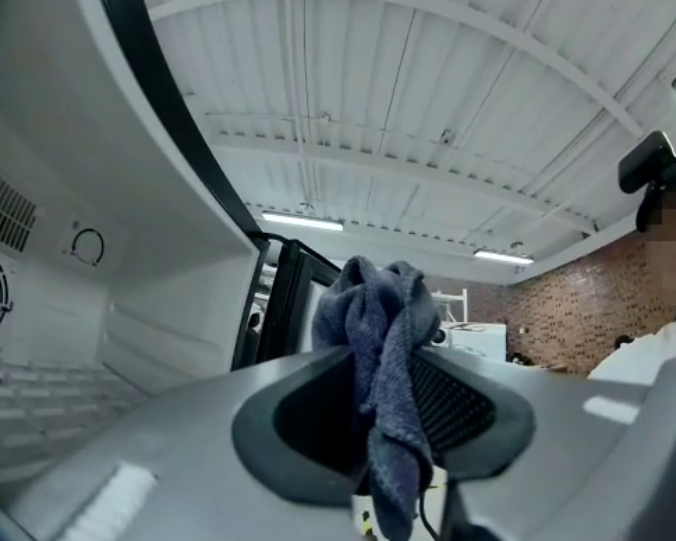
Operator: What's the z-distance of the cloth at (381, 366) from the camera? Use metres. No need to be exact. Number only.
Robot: 0.1
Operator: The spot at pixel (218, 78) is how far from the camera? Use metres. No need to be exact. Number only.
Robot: 1.4
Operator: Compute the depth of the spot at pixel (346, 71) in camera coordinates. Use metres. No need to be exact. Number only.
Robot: 1.2
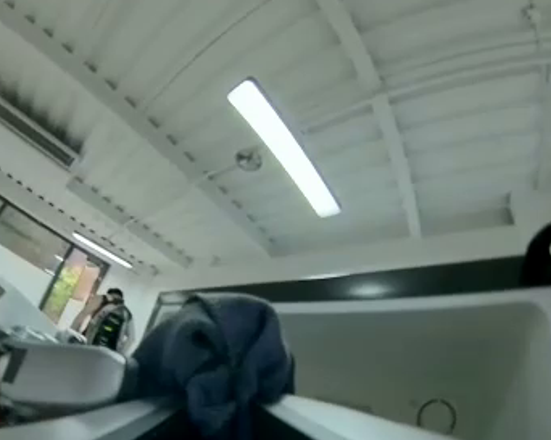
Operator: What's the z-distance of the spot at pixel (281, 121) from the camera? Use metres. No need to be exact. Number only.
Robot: 1.5
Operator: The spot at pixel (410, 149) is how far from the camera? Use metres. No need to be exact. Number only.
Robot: 1.8
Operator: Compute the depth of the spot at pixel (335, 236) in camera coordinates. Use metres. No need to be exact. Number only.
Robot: 2.8
